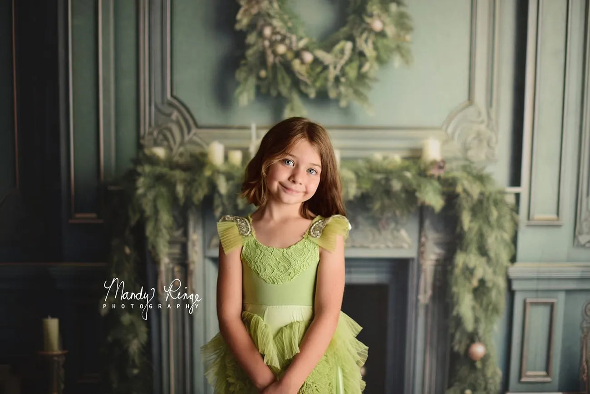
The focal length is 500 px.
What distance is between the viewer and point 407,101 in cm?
232

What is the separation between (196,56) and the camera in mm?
2287

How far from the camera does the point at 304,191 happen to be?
133 centimetres

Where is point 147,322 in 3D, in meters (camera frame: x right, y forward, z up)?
(-0.68, 2.28, -0.58)

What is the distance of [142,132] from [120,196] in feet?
1.01

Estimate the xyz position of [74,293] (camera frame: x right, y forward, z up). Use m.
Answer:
(-1.03, 2.32, -0.45)

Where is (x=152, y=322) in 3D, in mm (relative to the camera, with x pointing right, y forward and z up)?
(-653, 2285, -577)

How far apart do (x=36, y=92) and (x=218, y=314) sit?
5.25 feet

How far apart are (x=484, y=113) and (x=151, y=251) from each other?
1.65m

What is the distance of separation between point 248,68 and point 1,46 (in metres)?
1.15

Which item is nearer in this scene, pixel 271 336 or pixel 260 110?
pixel 271 336

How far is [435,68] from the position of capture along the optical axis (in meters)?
2.31

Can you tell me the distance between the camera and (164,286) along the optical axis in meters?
2.27

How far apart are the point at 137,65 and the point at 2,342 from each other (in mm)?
1459

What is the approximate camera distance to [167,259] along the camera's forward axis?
7.38 feet

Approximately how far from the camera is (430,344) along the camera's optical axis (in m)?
2.33

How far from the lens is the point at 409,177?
7.07 ft

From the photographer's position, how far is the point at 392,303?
7.84 feet

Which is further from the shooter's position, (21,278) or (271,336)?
(21,278)

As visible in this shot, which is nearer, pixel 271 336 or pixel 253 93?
pixel 271 336

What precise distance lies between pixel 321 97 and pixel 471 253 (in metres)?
0.98
